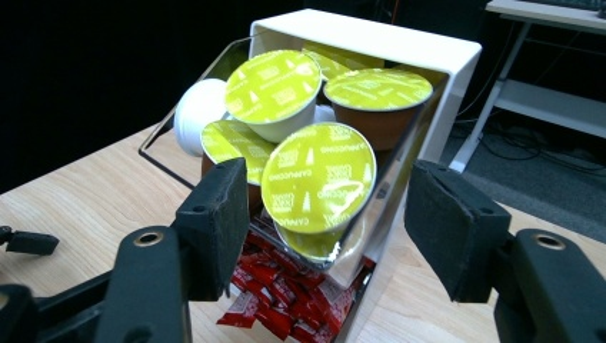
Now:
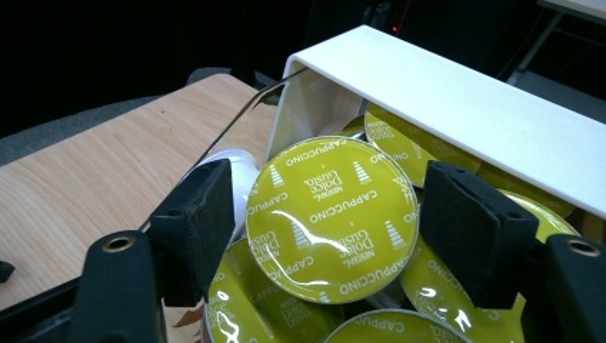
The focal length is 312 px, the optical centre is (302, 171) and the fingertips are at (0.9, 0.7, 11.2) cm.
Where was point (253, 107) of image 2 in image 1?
[230, 53]
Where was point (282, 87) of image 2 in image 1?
[249, 41]
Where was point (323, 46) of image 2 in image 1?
[280, 17]
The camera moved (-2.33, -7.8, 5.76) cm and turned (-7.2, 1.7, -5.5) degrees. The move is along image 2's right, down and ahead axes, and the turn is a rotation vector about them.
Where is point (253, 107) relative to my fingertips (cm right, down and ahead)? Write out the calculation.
In image 1: (230, 53)
Lens distortion: small
With the camera's turn undone = (230, 53) rotated by (7.2, -1.7, 5.5) degrees = (230, -3)
Shift in y = -3 − 107 = -110 px
Pixels from centre = -3 − 171 = -174 px
Depth = (focal length × move down − pixels from centre × move ahead) / shift = (312 × (-7.8) − (-174) × 5.76) / (-110) = (-2433.6 − (-1002.24)) / (-110) = -1431.36 / (-110) = 13.0 cm
Right of the camera = (x − centre x) × depth / focal length = (253 − 302) × 13.0 / 312 = -2.0 cm
Down from the camera = (y − centre y) × depth / focal length = (107 − 171) × 13.0 / 312 = -2.7 cm
From the fingertips = (right, down, depth) − fingertips = (-2.0, -2.7, 13.0) − (0.9, 0.7, 11.2) = (-2.9, -3.4, 1.8) cm
Would the fingertips close on that exact spot? no
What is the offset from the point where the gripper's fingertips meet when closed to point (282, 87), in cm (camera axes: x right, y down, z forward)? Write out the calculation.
In image 1: (249, 41)
Lens distortion: small
With the camera's turn undone = (249, 41) rotated by (7.2, -1.7, 5.5) degrees = (251, -14)
Shift in y = -14 − 87 = -101 px
Pixels from centre = -14 − 171 = -185 px
Depth = (focal length × move down − pixels from centre × move ahead) / shift = (312 × (-7.8) − (-185) × 5.76) / (-101) = (-2433.6 − (-1065.6)) / (-101) = -1368 / (-101) = 13.5 cm
Right of the camera = (x − centre x) × depth / focal length = (282 − 302) × 13.5 / 312 = -0.9 cm
Down from the camera = (y − centre y) × depth / focal length = (87 − 171) × 13.5 / 312 = -3.6 cm
From the fingertips = (right, down, depth) − fingertips = (-0.9, -3.6, 13.5) − (0.9, 0.7, 11.2) = (-1.8, -4.3, 2.3) cm
Would the fingertips close on that exact spot? no
